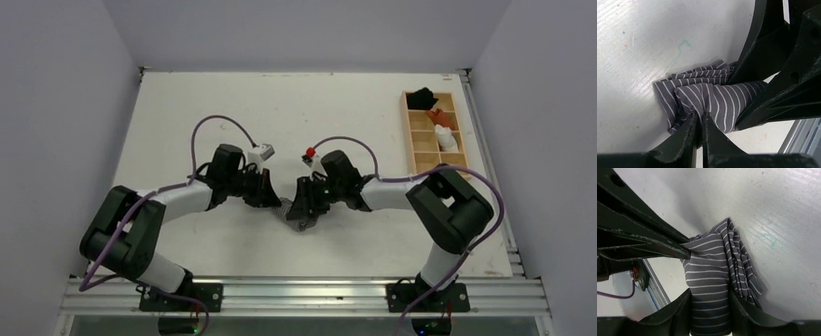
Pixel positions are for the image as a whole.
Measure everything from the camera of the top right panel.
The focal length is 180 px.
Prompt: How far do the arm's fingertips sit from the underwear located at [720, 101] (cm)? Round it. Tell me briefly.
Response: About 2 centimetres.

